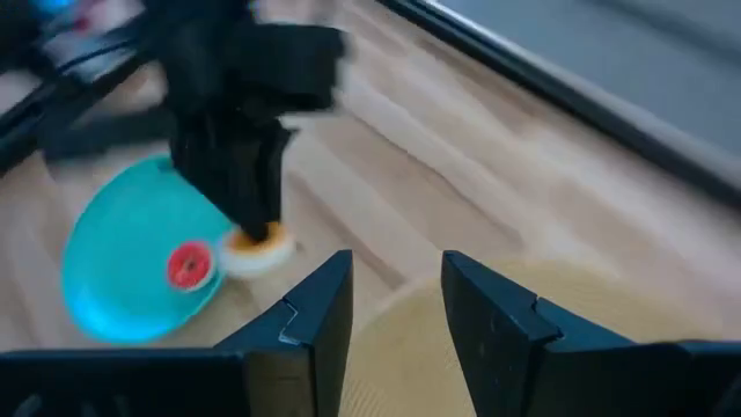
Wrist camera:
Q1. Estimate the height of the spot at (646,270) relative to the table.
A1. 0.0 inches

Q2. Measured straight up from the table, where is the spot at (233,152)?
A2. 7.0 inches

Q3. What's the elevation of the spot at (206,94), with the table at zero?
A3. 8.1 inches

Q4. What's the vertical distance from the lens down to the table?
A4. 13.1 inches

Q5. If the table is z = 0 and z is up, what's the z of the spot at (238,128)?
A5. 7.1 inches

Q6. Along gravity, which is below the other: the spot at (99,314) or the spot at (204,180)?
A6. The spot at (99,314)

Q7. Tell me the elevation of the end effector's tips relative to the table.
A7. 8.8 inches

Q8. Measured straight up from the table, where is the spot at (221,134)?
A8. 7.3 inches

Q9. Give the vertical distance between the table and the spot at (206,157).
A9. 7.2 inches

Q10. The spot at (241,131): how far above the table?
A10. 7.0 inches

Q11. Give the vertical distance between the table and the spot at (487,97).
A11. 0.0 inches

